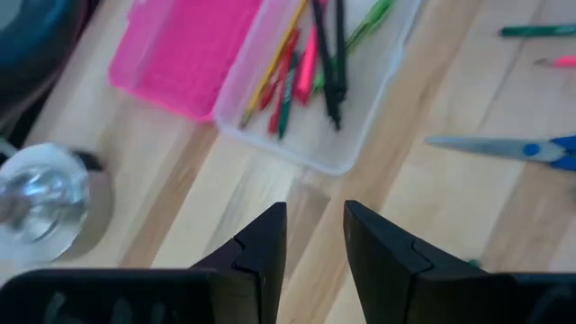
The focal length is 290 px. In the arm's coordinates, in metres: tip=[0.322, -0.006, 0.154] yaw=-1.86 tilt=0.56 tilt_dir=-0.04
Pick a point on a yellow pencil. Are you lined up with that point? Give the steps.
Yellow pencil: pixel (271, 70)
Where the gripper would land: (329, 218)
Error right in the picture ≈ -0.051 m
Error up in the picture ≈ 0.142 m
Picture right, in the arm's axes = (cos(yaw), sin(yaw)) = (cos(-1.86), sin(-1.86)) = (-0.285, -0.958)
Picture up, in the arm's axes = (-sin(yaw), cos(yaw)) = (0.958, -0.285)
Move = error right × picture right + error up × picture up = -0.051 × (-0.285, -0.958) + 0.142 × (0.958, -0.285) = (0.151, 0.008) m
Target = tip + move = (0.322, -0.006) + (0.151, 0.008) = (0.473, 0.002) m
Length of the move = √(0.151² + 0.008²) = 0.151 m
Lined up (within 0.02 m)? 0.151 ≥ 0.02, so no
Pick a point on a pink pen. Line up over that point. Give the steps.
Pink pen: pixel (302, 90)
Where the gripper would land: (329, 218)
Error right in the picture ≈ -0.020 m
Error up in the picture ≈ 0.117 m
Picture right, in the arm's axes = (cos(yaw), sin(yaw)) = (cos(-1.86), sin(-1.86)) = (-0.285, -0.958)
Picture up, in the arm's axes = (-sin(yaw), cos(yaw)) = (0.958, -0.285)
Move = error right × picture right + error up × picture up = -0.020 × (-0.285, -0.958) + 0.117 × (0.958, -0.285) = (0.118, -0.014) m
Target = tip + move = (0.322, -0.006) + (0.118, -0.014) = (0.440, -0.020) m
Length of the move = √(0.118² + (-0.014)²) = 0.119 m
Lined up before moving (within 0.02 m)? 0.119 ≥ 0.02, so no
